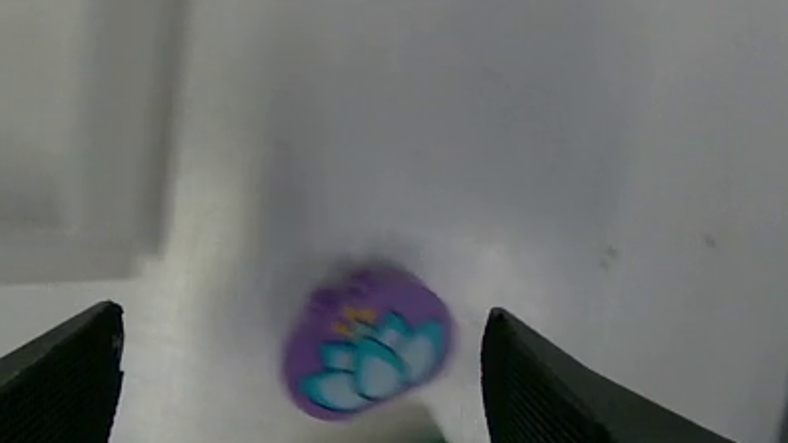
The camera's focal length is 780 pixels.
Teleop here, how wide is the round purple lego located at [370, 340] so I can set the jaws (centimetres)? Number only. 6.1
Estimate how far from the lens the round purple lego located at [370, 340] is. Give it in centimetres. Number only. 27.0
